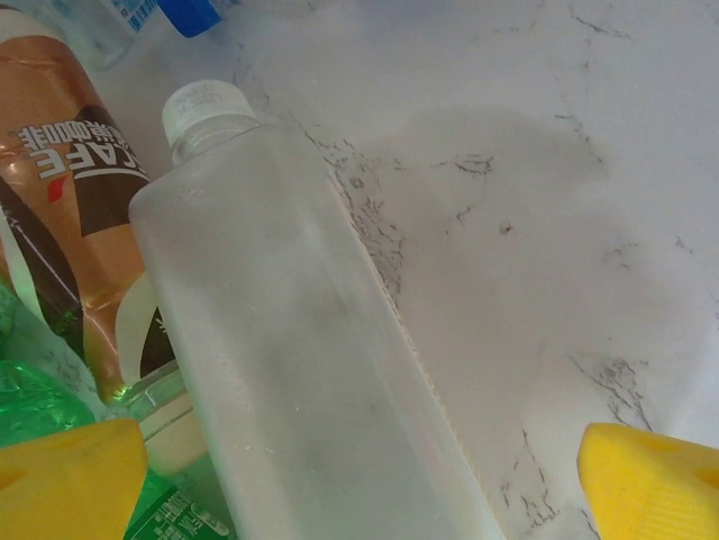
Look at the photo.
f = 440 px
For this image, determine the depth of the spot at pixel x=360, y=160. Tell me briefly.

It's about 170 mm away.

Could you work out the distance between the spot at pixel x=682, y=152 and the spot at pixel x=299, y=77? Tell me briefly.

I'd say 145 mm.

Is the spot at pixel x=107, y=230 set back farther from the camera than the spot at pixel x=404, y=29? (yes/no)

No.

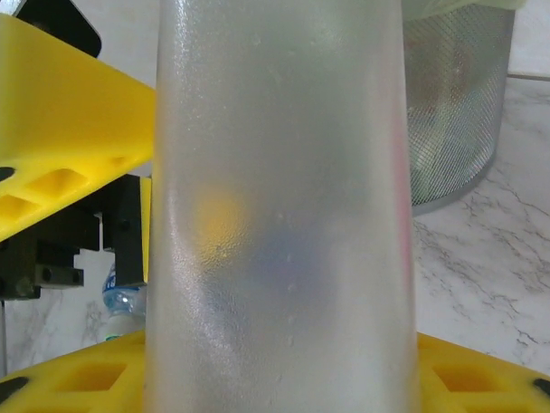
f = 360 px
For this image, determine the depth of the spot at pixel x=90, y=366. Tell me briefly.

It's about 70 mm away.

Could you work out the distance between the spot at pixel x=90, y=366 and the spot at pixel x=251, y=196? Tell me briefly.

I'd say 48 mm.

